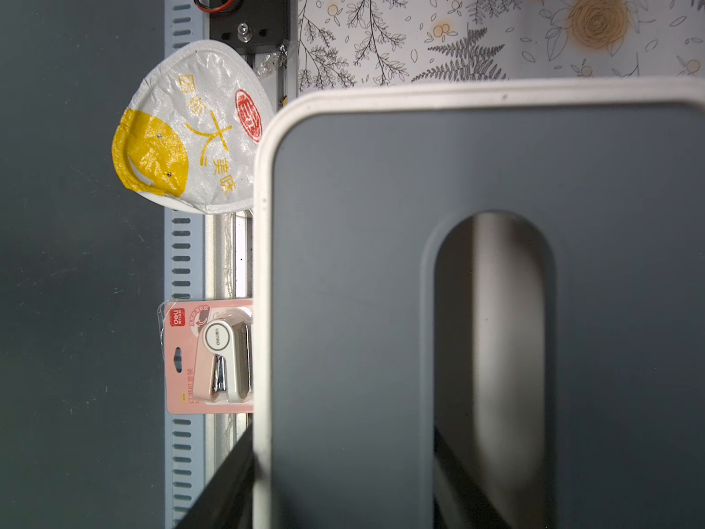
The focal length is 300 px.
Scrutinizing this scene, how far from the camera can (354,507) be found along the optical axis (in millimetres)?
76

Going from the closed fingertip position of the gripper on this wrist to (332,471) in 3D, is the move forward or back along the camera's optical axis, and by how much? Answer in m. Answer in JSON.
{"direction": "back", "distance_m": 0.018}

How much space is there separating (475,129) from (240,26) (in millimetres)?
278

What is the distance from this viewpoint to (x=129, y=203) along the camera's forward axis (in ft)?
0.888

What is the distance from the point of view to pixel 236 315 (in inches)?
9.93

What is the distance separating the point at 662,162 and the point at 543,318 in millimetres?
44

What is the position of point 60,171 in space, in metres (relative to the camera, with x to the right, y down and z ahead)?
(-0.287, -0.085, 0.274)

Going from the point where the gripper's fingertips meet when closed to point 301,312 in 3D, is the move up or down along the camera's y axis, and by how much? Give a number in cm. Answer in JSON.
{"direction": "up", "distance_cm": 4.0}

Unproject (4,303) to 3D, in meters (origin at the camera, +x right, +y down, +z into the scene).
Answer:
(-0.348, 0.036, 0.276)

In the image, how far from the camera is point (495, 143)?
2.98 inches

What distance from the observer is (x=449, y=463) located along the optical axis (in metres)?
0.077

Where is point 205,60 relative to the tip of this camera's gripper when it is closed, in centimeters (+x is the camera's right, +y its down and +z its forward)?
(-8.1, -16.1, 7.2)

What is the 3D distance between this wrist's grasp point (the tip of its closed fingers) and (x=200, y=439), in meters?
0.240

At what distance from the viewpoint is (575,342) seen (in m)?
0.076

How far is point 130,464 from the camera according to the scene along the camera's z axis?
0.879 feet

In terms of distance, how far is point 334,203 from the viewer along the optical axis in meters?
0.076

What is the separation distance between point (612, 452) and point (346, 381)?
67 millimetres

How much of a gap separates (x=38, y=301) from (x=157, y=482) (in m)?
0.202

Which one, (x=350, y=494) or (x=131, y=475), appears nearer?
(x=350, y=494)

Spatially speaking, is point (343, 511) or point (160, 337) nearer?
point (343, 511)

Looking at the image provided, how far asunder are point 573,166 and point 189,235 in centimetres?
28.2

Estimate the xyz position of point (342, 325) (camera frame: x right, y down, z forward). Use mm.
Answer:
(-3, 15, 77)

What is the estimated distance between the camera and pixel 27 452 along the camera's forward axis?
10.73 inches

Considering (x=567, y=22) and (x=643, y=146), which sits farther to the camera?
(x=567, y=22)
